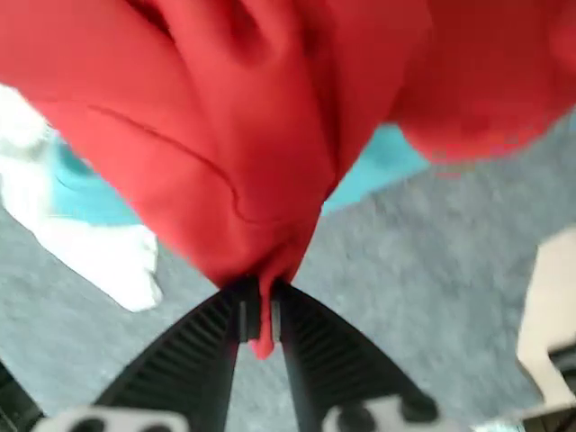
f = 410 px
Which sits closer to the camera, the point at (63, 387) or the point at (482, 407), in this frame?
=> the point at (482, 407)
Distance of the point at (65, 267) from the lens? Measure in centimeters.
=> about 30.1 cm
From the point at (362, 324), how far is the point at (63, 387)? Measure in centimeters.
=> about 27.7 cm
